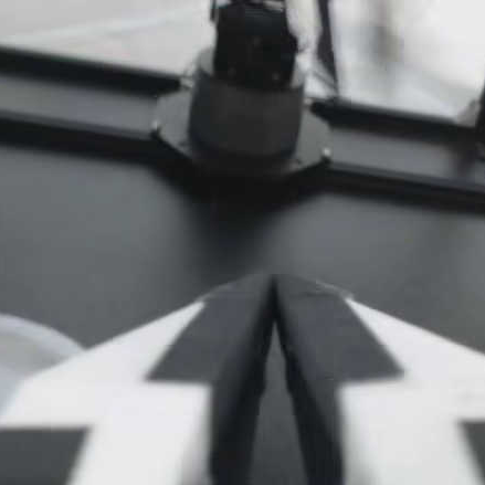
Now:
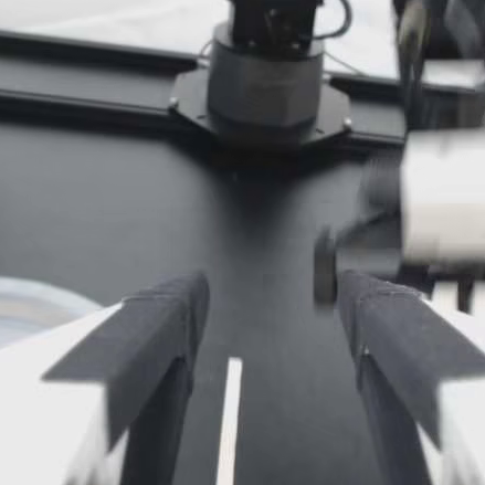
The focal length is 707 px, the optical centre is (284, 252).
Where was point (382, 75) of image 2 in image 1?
[364, 100]
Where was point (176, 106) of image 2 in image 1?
[158, 131]
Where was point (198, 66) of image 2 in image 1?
[181, 88]
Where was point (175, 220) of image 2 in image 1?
[154, 251]
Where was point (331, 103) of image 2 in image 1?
[311, 133]
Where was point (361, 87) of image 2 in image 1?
[342, 115]
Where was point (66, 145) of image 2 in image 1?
[48, 168]
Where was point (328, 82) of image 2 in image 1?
[309, 108]
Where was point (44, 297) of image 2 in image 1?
[24, 332]
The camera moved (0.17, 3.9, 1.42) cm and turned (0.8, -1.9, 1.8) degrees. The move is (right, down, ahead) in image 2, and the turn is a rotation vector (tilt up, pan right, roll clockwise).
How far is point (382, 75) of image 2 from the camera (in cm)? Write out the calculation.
Match in image 1: (364, 100)
Lens distortion: small
Corrected for the turn = (364, 100) rotated by (-0.8, 1.9, -1.8) degrees = (383, 107)
Shift in y = 107 − 75 = 32 px
Pixels from centre = 107 − 252 = -145 px
Depth = (focal length × move down − pixels from centre × move ahead) / shift = (707 × 3.9 − (-145) × 1.42) / 32 = (2757.3 − (-205.9)) / 32 = 2963.2 / 32 = 92.6 cm
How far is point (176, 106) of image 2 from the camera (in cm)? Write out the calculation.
Match in image 1: (158, 131)
Lens distortion: small
Corrected for the turn = (158, 131) rotated by (-0.8, 1.9, -1.8) degrees = (179, 145)
Shift in y = 145 − 106 = 39 px
Pixels from centre = 145 − 252 = -107 px
Depth = (focal length × move down − pixels from centre × move ahead) / shift = (707 × 3.9 − (-107) × 1.42) / 39 = (2757.3 − (-151.94)) / 39 = 2909.24 / 39 = 74.6 cm
